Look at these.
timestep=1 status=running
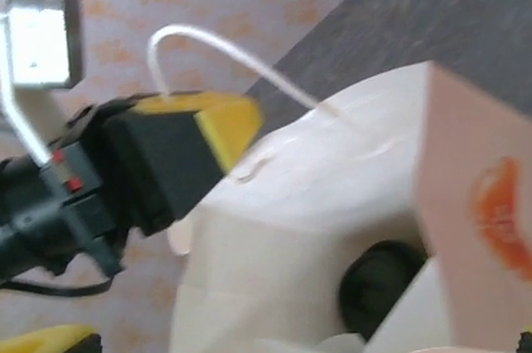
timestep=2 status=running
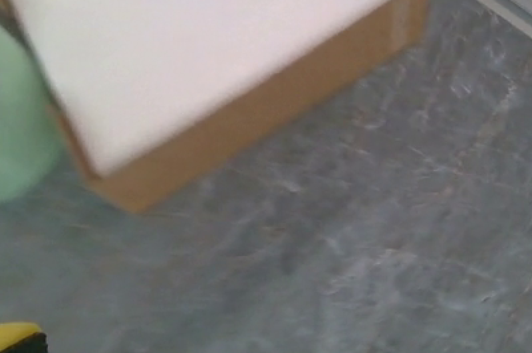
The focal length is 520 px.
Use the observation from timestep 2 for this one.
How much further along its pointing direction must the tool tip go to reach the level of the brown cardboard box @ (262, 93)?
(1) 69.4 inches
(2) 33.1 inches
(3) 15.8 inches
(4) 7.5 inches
4
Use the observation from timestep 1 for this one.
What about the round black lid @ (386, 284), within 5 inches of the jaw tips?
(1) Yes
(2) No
2
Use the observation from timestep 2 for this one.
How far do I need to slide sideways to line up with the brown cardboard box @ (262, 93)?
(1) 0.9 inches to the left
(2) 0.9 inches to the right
1
